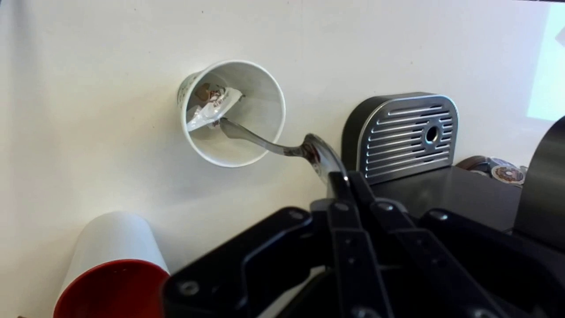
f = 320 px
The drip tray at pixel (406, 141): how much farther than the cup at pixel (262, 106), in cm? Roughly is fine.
17 centimetres
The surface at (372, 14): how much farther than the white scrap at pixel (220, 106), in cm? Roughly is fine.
16 centimetres
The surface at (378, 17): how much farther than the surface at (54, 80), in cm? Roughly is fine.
14 centimetres
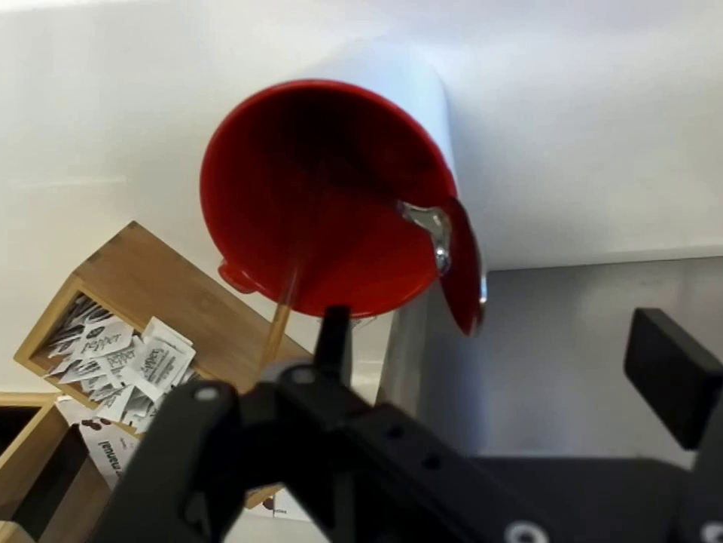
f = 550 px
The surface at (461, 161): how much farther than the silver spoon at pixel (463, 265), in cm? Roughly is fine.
13 centimetres
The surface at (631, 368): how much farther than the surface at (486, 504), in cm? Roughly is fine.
8 centimetres
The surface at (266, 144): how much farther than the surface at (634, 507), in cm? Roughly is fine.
14 centimetres
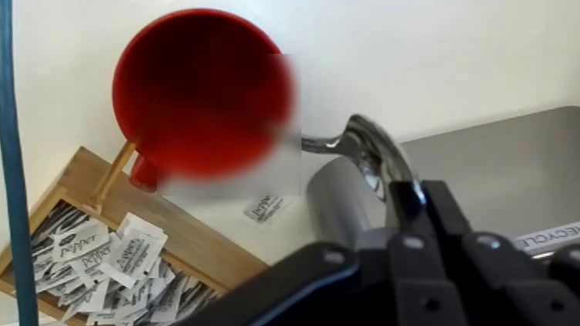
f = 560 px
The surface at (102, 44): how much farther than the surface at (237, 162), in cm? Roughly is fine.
6 centimetres
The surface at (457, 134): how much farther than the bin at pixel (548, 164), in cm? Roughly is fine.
6 centimetres
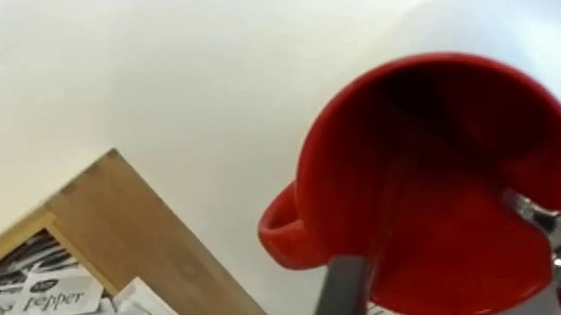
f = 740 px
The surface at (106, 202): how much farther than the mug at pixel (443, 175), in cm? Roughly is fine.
7 centimetres
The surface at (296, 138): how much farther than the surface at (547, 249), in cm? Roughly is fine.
12 centimetres
